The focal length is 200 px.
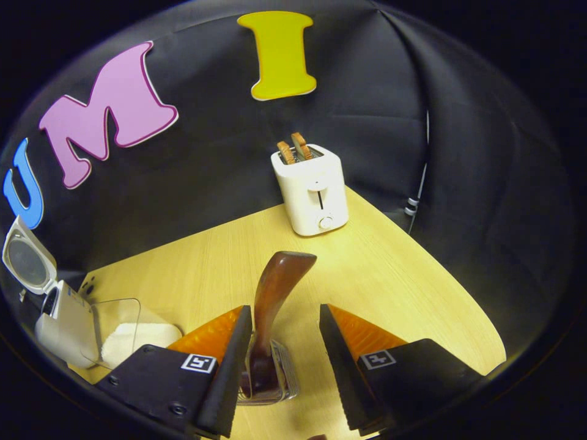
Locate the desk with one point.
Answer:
(404, 287)

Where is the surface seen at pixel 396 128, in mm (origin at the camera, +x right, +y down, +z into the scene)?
(294, -290, 443)

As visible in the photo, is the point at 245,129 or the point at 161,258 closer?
the point at 245,129

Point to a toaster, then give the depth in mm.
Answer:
(310, 190), 333 mm

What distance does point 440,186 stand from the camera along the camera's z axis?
442mm

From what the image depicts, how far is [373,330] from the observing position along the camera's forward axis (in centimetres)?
9.4

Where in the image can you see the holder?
(267, 376)

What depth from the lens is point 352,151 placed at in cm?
50.3

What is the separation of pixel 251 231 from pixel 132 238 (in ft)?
1.240

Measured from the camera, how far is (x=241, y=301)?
30.3 centimetres

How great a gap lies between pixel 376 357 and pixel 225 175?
480 millimetres

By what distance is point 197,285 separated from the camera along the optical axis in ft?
1.155

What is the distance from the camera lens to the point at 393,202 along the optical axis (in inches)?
23.17

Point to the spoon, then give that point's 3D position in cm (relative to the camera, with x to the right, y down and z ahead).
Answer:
[276,294], at (-1.1, 5.7, 12.3)

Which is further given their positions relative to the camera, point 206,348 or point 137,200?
point 137,200

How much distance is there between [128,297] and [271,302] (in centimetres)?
50.5

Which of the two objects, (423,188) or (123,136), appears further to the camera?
(423,188)

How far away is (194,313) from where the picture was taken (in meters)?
0.291

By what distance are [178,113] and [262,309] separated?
0.413 metres

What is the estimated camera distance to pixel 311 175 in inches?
12.93

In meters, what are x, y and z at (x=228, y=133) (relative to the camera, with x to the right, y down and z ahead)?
(-0.139, -0.219, 0.379)
